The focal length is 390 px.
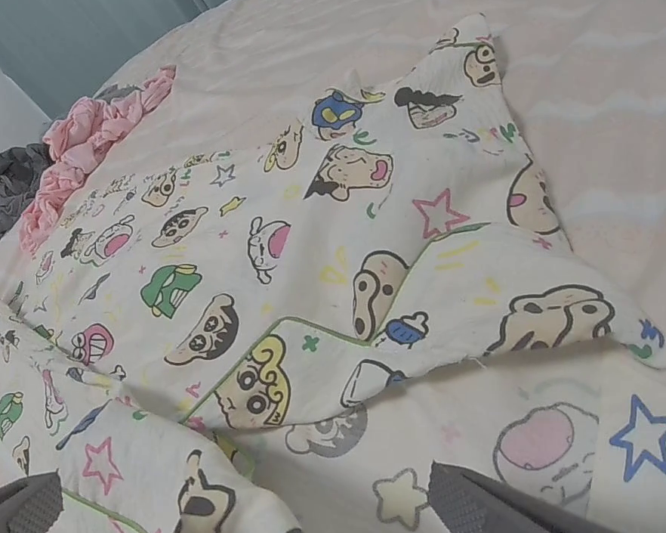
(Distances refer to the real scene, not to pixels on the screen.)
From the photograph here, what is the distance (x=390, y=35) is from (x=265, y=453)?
38.1cm

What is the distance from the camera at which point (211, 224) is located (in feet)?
0.978

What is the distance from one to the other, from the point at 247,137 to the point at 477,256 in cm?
26.7

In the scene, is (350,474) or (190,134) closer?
(350,474)

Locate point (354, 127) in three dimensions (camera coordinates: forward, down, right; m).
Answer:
(0.279, -0.099, 0.018)

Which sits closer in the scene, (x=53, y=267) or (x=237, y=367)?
(x=237, y=367)

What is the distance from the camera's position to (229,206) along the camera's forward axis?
0.995 feet

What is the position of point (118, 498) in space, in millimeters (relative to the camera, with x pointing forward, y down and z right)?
(132, 99, -86)

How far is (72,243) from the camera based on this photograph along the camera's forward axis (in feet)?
1.338

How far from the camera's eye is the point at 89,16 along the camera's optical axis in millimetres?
1485

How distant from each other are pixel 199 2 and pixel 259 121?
1481mm

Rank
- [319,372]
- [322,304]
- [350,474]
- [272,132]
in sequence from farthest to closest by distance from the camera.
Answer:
1. [272,132]
2. [322,304]
3. [319,372]
4. [350,474]

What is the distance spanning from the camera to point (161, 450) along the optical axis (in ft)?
0.416

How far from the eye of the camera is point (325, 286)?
211mm

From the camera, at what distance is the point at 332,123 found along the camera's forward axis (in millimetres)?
286

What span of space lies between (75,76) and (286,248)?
7.962 ft

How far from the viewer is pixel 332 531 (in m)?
0.135

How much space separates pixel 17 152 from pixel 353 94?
85.5 cm

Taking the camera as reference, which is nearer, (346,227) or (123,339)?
(346,227)

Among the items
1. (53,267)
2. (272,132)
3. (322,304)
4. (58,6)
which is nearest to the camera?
(322,304)

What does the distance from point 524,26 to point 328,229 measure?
25.1cm

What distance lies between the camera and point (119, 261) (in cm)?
32.3

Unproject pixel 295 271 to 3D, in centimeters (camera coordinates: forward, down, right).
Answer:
(21.3, 0.2, -2.0)
